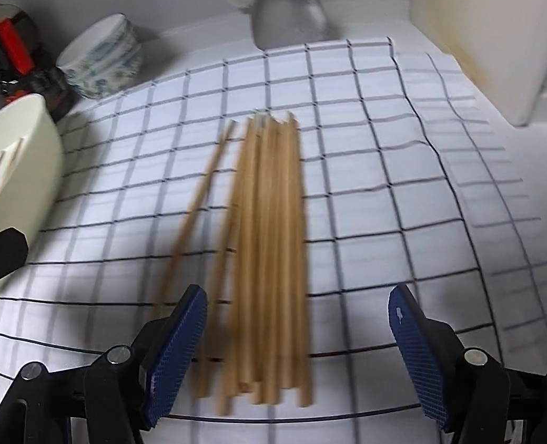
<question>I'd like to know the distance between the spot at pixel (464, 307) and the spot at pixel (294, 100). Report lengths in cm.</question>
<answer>24.5 centimetres</answer>
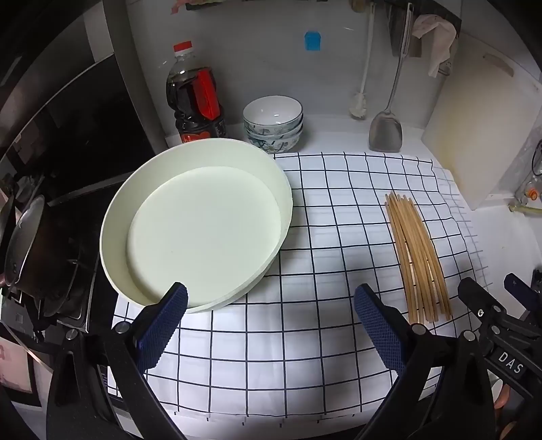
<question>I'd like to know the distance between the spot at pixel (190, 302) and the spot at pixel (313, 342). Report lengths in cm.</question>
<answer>16.3 centimetres</answer>
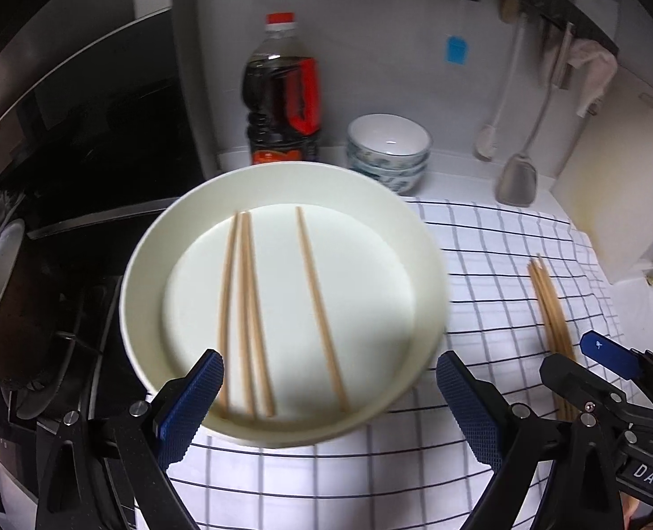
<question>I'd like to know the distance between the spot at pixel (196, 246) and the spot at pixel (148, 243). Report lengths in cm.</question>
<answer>6.7 centimetres</answer>
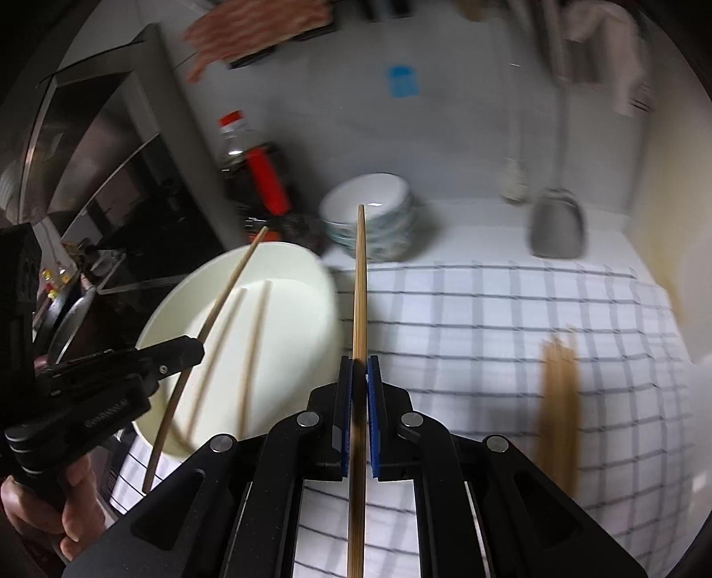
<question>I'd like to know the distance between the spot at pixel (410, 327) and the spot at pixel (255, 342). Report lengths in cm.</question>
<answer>18.2 centimetres</answer>
